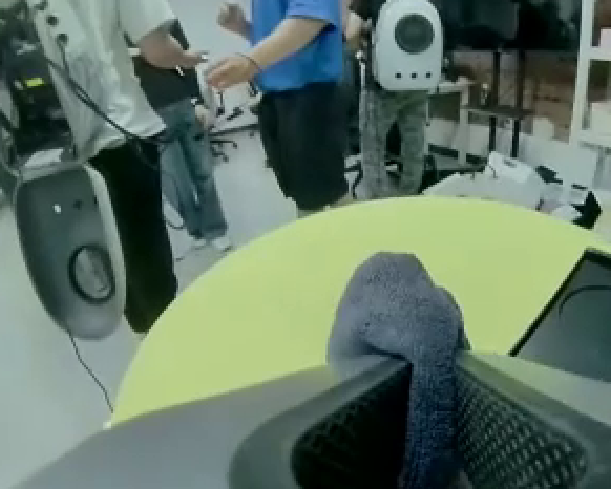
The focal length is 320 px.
the cloth at 406,341 depth from viewpoint: 10 cm
the spot at 530,435 distance from lens: 6 cm
Euclidean distance the spot at 211,248 to the cloth at 406,341: 206 cm
distance between the spot at 295,244 and the spot at 530,435: 45 cm
